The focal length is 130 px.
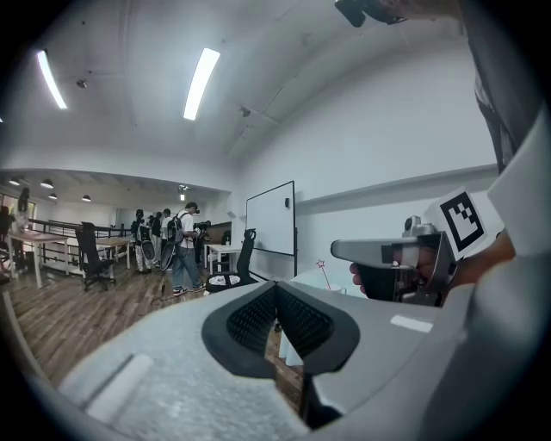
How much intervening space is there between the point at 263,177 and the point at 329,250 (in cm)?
179.7

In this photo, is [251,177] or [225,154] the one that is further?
[225,154]

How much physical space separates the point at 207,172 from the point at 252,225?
1946 millimetres

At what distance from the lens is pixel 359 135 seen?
3.549ft

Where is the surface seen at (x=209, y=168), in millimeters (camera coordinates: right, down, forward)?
(-1680, -1291, 2998)

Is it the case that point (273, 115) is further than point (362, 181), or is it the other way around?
point (273, 115)

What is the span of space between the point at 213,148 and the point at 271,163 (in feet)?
6.484

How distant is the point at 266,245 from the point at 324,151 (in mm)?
1515

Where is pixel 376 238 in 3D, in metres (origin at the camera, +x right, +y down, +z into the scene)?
(0.976, 0.187, 1.063)

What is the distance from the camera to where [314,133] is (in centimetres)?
155.0

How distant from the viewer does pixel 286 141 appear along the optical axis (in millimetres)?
2014

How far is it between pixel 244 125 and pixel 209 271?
3.829m

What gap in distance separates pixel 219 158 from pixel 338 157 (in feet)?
10.020

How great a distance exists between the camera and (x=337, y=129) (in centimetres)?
128.7

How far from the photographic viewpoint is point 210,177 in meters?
3.004

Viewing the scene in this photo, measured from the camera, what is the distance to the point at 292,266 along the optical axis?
1.886 m

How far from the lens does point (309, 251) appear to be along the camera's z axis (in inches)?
66.30

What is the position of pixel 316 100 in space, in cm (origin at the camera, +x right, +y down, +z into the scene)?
(62.6, -181.3, 152.9)

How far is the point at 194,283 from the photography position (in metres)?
2.074

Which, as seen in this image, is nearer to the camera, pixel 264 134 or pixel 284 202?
pixel 284 202

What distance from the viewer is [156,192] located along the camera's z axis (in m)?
4.420

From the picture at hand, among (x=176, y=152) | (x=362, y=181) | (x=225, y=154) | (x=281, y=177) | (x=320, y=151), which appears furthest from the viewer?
(x=225, y=154)

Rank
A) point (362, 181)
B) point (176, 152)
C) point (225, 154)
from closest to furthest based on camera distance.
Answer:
point (362, 181) → point (176, 152) → point (225, 154)
